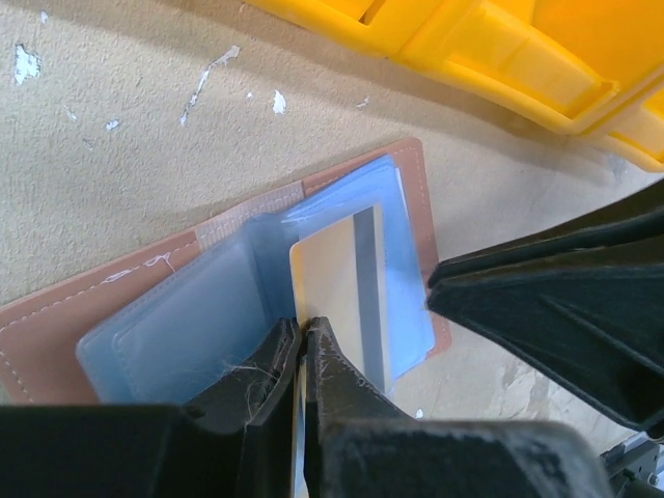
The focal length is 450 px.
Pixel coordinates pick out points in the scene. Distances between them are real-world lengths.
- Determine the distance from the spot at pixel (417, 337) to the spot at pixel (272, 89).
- 12.4cm.
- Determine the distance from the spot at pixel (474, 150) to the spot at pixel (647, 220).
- 9.2cm.
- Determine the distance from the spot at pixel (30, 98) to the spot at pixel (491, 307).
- 14.6cm.
